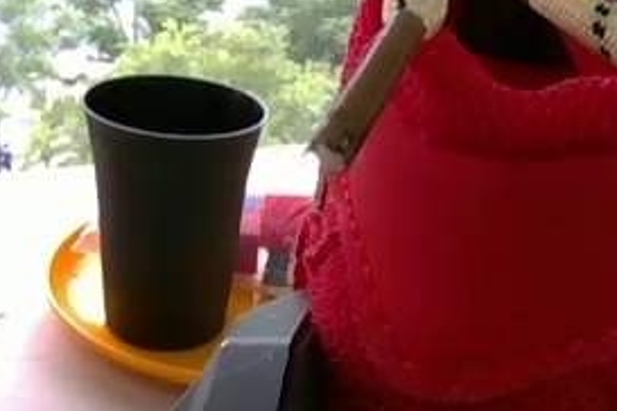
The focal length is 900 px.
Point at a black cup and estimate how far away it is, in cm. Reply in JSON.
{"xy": [172, 141], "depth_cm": 35.5}
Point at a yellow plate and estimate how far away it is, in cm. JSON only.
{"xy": [75, 287], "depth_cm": 43.8}
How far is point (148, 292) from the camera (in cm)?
39.1
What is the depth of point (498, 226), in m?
0.07
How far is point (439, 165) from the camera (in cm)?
7.3
